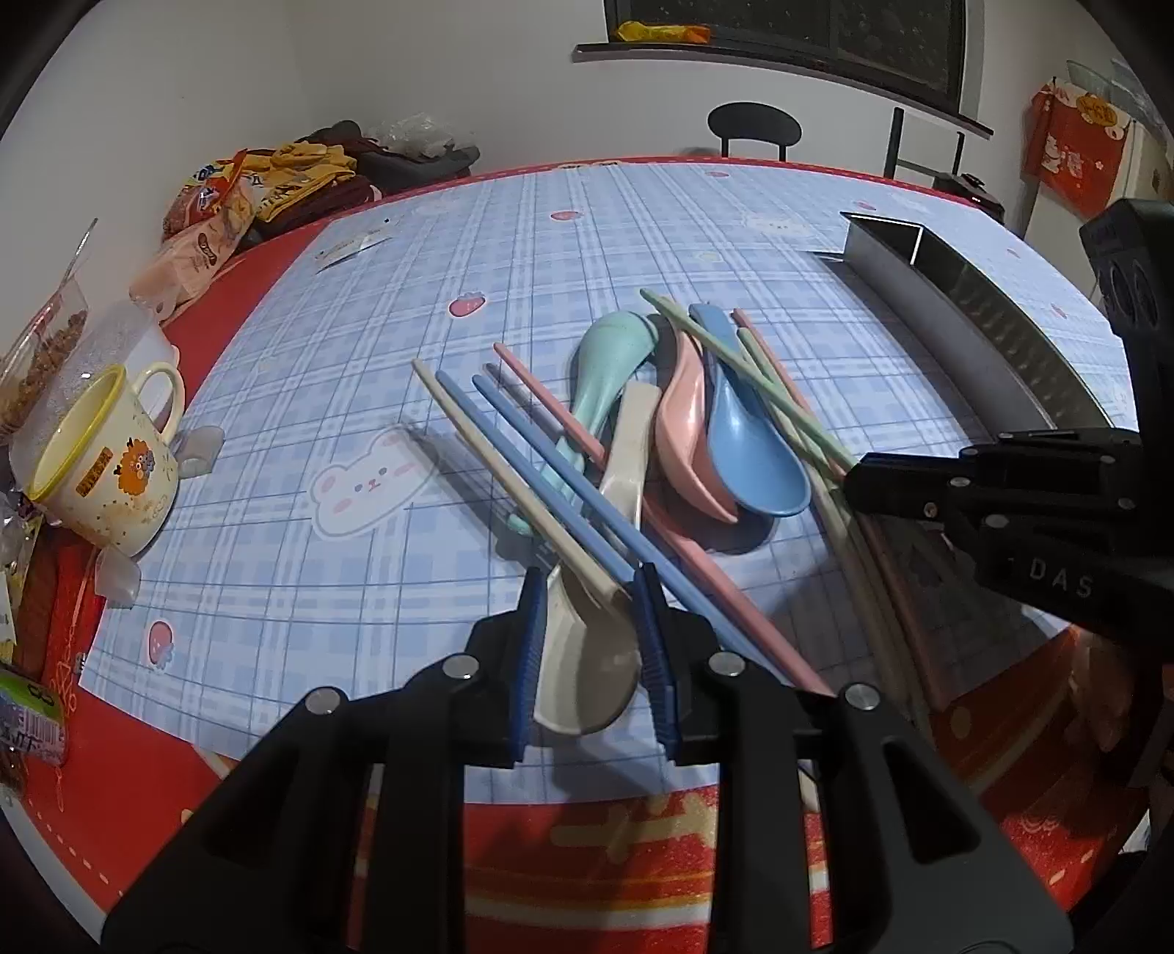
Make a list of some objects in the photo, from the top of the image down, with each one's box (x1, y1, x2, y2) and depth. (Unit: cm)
1. black chair: [707, 102, 802, 161], 84.0 cm
2. blue spoon: [689, 305, 811, 517], 15.9 cm
3. pink chopstick: [732, 309, 949, 712], 11.4 cm
4. pink spoon: [655, 329, 738, 524], 16.3 cm
5. blue chopstick: [435, 371, 634, 586], 13.5 cm
6. beige spoon: [534, 382, 660, 736], 11.7 cm

